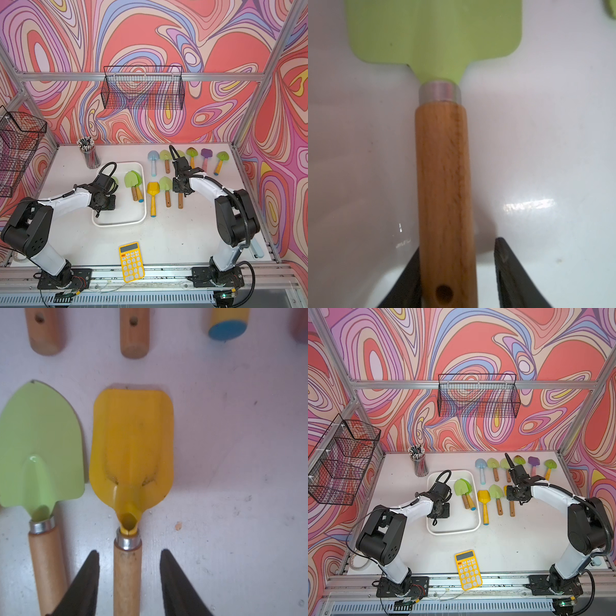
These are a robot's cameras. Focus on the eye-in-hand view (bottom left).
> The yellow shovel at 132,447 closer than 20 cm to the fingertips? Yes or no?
yes
